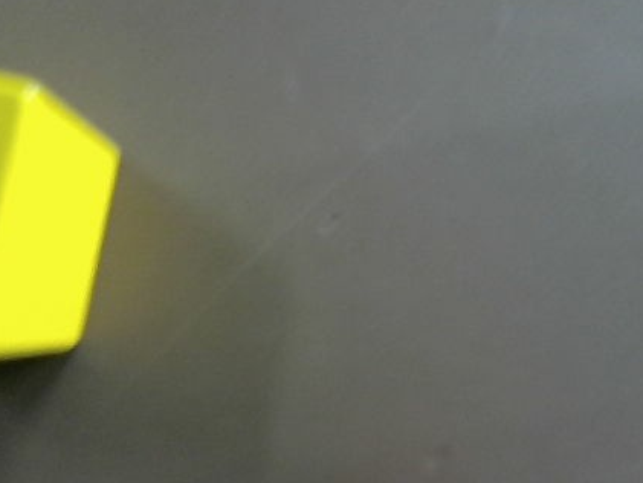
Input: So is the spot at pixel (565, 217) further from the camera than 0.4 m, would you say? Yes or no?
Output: No
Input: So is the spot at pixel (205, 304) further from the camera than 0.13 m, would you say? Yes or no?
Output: Yes
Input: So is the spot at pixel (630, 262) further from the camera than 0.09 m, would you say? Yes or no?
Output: Yes
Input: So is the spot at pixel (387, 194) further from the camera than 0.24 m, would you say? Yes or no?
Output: No
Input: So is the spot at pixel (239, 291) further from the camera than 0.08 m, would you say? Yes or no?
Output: Yes
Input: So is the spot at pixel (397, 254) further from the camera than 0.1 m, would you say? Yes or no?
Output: Yes
